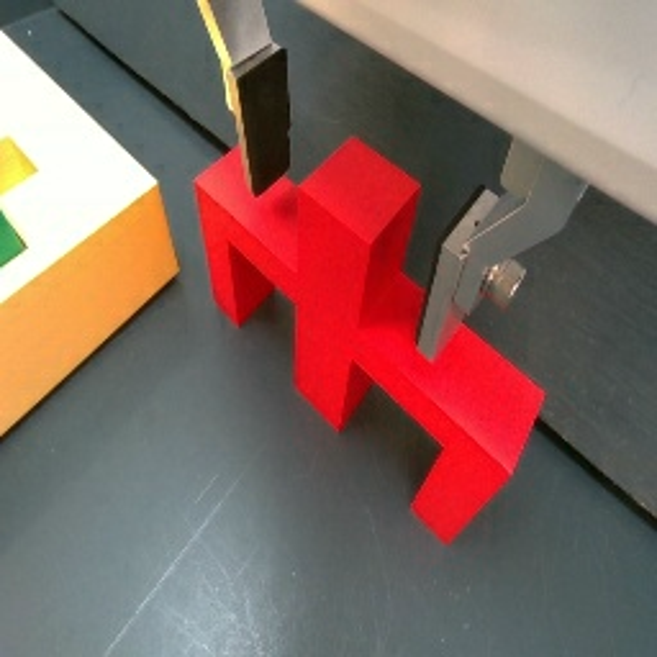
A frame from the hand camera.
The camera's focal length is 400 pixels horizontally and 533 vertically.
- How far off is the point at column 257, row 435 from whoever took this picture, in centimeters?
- It's about 20 cm away.
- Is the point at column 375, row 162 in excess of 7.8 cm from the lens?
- Yes.
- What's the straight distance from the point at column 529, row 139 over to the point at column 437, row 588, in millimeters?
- Best guess: 150 mm.
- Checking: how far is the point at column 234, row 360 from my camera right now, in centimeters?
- I'd estimate 22 cm.
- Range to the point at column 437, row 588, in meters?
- It's 0.17 m away.
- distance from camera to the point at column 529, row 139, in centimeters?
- Somewhere near 7 cm.
